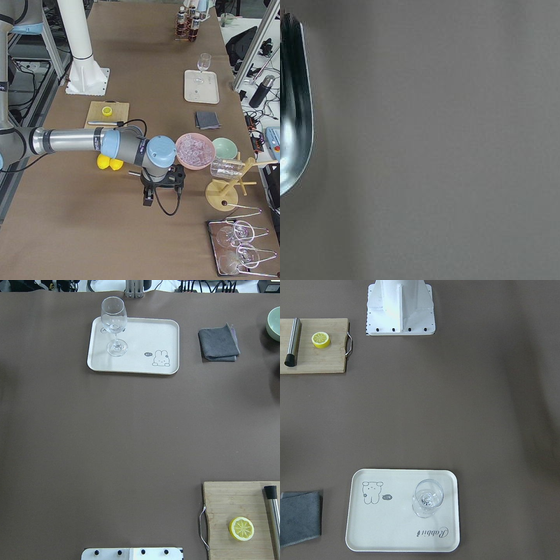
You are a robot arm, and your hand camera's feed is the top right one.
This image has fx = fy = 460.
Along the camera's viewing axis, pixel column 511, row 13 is 0.353 m out.
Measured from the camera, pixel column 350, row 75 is 0.361 m away.
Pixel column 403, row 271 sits 0.387 m from the camera.
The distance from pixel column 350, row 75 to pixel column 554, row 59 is 0.160 m.
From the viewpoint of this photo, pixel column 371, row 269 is 0.387 m away.
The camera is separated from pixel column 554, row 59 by 0.359 m.
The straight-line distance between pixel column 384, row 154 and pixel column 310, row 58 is 0.096 m.
